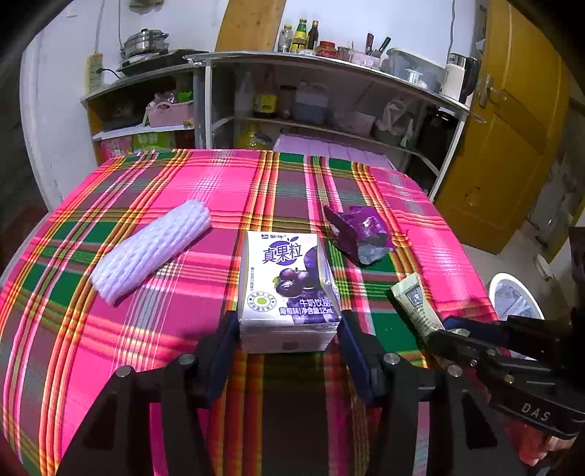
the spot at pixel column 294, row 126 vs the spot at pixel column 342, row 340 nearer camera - the spot at pixel column 342, row 340
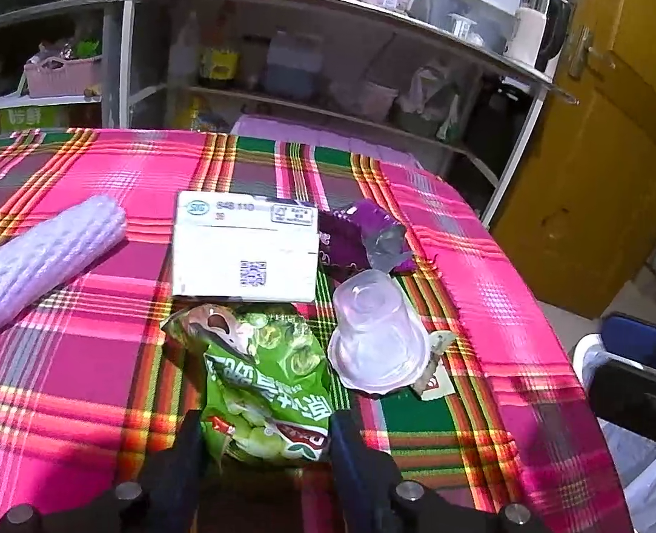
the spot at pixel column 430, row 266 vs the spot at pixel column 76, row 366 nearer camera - the spot at pixel column 76, row 366
